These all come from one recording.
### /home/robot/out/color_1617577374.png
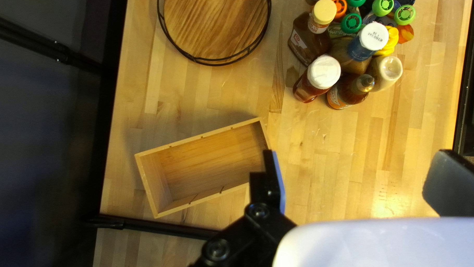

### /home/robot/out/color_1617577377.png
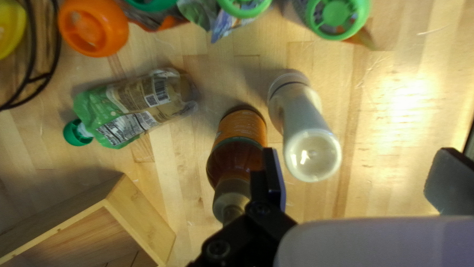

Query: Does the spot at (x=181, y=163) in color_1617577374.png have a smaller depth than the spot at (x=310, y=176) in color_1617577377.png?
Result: nope
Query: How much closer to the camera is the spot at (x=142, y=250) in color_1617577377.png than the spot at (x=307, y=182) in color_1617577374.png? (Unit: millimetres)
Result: 195 mm
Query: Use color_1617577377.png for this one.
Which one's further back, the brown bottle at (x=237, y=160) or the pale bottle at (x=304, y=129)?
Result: the brown bottle
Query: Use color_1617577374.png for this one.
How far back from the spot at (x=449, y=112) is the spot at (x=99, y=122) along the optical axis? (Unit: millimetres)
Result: 223 mm
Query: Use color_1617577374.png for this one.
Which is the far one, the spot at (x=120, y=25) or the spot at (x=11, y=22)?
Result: the spot at (x=120, y=25)
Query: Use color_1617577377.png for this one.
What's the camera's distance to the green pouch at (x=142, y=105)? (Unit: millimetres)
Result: 296 mm
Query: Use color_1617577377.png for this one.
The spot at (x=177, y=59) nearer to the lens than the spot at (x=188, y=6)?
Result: nope
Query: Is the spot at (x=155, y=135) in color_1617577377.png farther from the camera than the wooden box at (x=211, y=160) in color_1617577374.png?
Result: nope
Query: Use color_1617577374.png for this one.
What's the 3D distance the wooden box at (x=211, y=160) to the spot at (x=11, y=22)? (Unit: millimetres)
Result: 477 mm
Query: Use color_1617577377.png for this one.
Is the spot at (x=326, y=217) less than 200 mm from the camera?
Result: nope
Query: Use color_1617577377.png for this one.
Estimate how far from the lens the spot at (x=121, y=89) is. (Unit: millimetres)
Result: 298 mm
